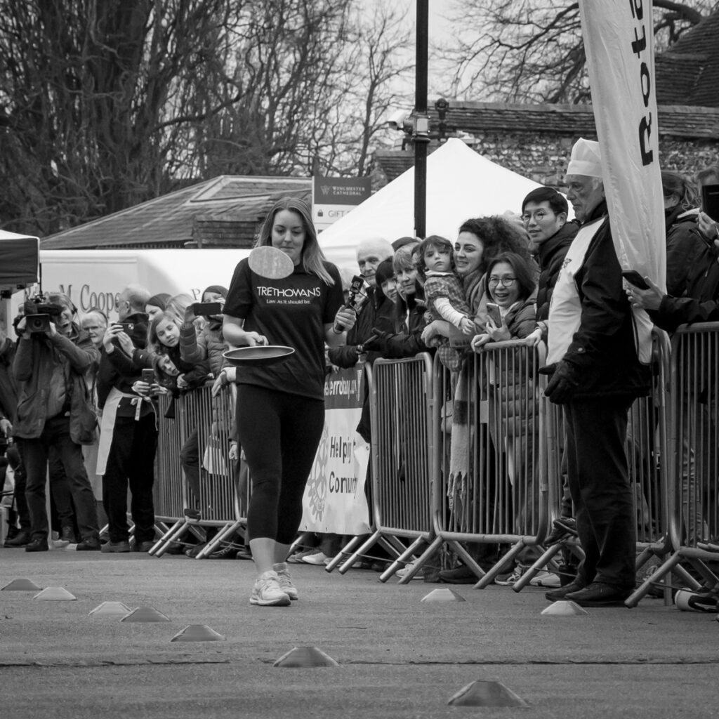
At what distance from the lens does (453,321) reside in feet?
46.4

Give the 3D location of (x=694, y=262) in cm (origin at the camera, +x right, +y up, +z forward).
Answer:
(153, 44, 1255)

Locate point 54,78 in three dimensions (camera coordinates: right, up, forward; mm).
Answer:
(-7052, 6484, 63494)

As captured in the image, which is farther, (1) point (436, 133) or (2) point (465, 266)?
(1) point (436, 133)

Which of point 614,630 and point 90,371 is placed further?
point 90,371

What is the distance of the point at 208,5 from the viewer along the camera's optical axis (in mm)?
63388

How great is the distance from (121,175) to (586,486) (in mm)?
52771

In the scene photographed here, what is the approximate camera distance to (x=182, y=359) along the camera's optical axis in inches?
821

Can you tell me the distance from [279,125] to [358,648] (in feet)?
185

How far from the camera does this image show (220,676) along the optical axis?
766 centimetres

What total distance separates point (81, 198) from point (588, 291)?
171ft

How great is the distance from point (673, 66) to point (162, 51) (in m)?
12.5

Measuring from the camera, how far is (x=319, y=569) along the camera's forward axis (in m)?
17.2

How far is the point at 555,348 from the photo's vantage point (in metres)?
11.9

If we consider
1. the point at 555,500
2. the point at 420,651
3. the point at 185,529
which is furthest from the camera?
the point at 185,529

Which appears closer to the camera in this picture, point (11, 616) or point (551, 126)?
point (11, 616)

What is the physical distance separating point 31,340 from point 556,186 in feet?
76.5

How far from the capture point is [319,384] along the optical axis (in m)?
12.4

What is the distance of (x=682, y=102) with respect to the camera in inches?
2587

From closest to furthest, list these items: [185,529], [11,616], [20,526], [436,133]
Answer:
[11,616], [185,529], [20,526], [436,133]

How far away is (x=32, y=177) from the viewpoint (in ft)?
207

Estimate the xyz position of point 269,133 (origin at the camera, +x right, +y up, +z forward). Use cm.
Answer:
(-214, 535, 6508)

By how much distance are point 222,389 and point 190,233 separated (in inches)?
1475
